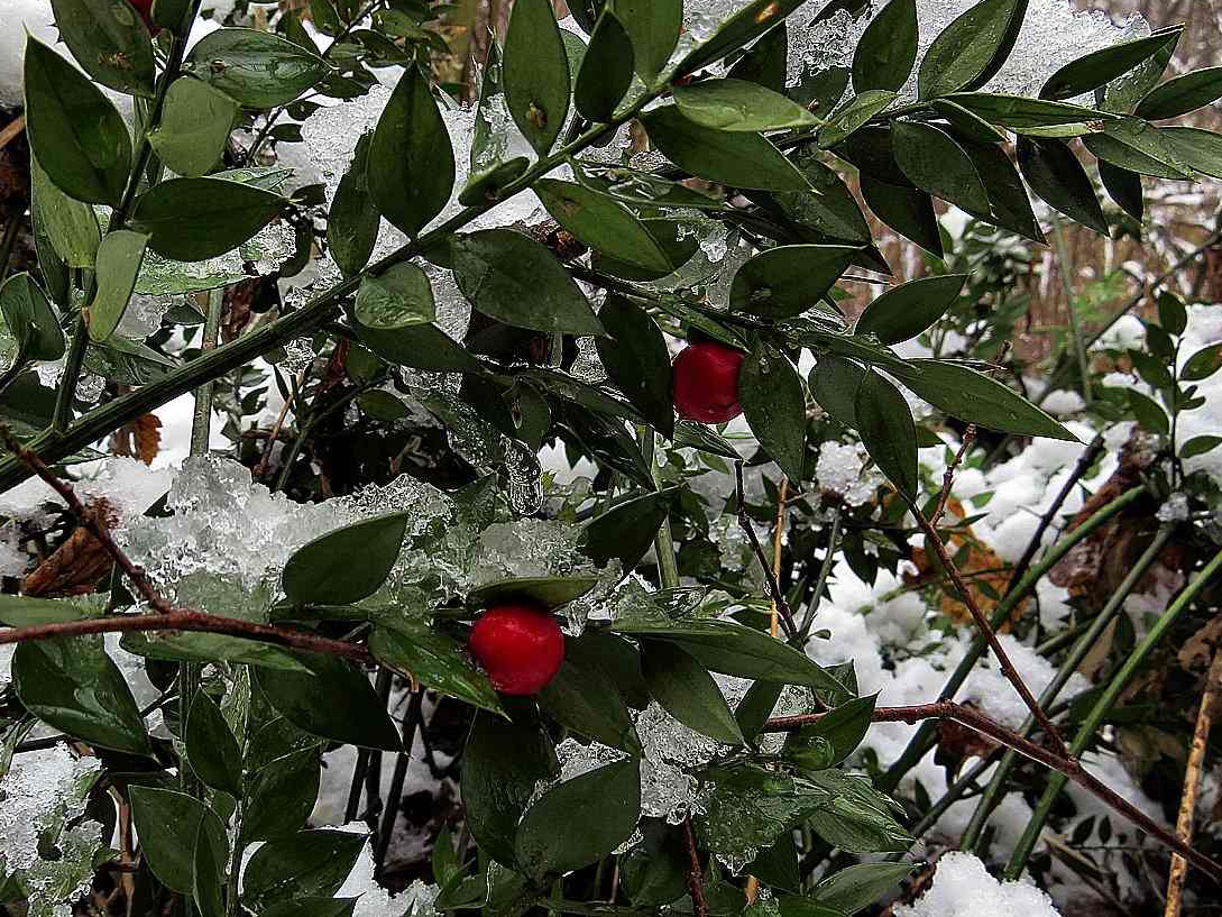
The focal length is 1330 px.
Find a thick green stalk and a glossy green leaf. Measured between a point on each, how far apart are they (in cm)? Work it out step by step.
Thick green stalk: at (1114, 695), depth ≈ 26.2 cm
Glossy green leaf: at (732, 650), depth ≈ 14.5 cm
Offset across the image ≈ 10.0 cm
Depth offset = 26.2 − 14.5 = 11.7 cm
Distance = √(offset across the image² + depth offset²) = √(10.0² + 11.7²) = 15.4 cm
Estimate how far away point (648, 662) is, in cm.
15.5
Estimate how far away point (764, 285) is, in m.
0.15
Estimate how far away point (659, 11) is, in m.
0.13
